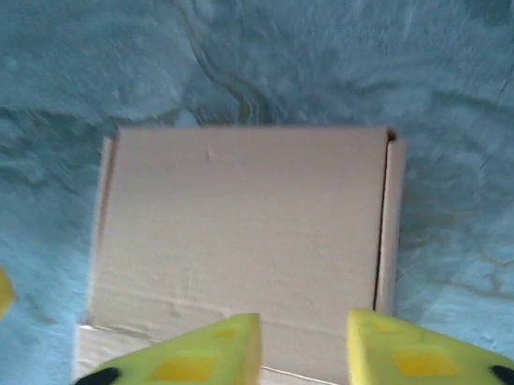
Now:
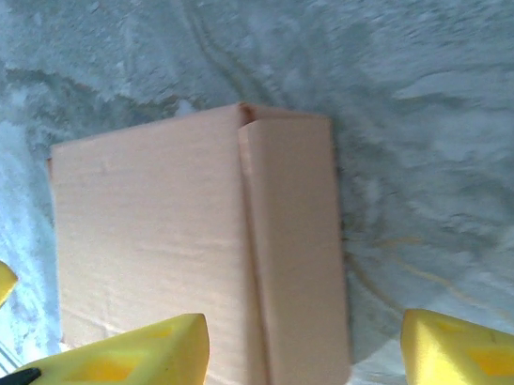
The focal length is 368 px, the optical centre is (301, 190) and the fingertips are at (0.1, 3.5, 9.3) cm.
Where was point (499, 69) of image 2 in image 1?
[414, 65]
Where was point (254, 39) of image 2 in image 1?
[253, 63]
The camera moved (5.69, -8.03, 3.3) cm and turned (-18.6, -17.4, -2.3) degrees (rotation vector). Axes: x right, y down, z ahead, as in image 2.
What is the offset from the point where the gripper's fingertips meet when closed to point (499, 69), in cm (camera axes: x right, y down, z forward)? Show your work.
Same point in image 1: (414, 65)
Lens distortion: small
Corrected for the turn = (414, 65) rotated by (18.6, 17.4, 2.3) degrees = (608, -124)
Disparity in y = -124 − 69 = -193 px
Pixels from centre = -124 − 190 = -314 px
Depth = (focal length × move down − pixels from centre × move ahead) ÷ disparity = (368 × (-8.03) − (-314) × 3.3) ÷ (-193) = (-2955.04 − (-1036.2)) ÷ (-193) = -1918.84 ÷ (-193) = 9.9 cm
Right of the camera = (x − centre x) × depth ÷ focal length = (499 − 301) × 9.9 ÷ 368 = 5.3 cm
Down from the camera = (y − centre y) × depth ÷ focal length = (69 − 190) × 9.9 ÷ 368 = -3.3 cm
Offset = (right, down, depth) − fingertips = (5.3, -3.3, 9.9) − (0.1, 3.5, 9.3) = (5.2, -6.8, 0.6) cm
Between the fingers? no
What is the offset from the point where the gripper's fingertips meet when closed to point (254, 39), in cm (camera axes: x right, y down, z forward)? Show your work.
Same point in image 1: (253, 63)
Lens distortion: small
Corrected for the turn = (253, 63) rotated by (18.6, 17.4, 2.3) degrees = (377, -97)
Disparity in y = -97 − 39 = -136 px
Pixels from centre = -97 − 190 = -287 px
Depth = (focal length × move down − pixels from centre × move ahead) ÷ disparity = (368 × (-8.03) − (-287) × 3.3) ÷ (-136) = (-2955.04 − (-947.1)) ÷ (-136) = -2007.94 ÷ (-136) = 14.8 cm
Right of the camera = (x − centre x) × depth ÷ focal length = (254 − 301) × 14.8 ÷ 368 = -1.9 cm
Down from the camera = (y − centre y) × depth ÷ focal length = (39 − 190) × 14.8 ÷ 368 = -6.1 cm
Offset = (right, down, depth) − fingertips = (-1.9, -6.1, 14.8) − (0.1, 3.5, 9.3) = (-2.0, -9.6, 5.5) cm
Between the fingers? no
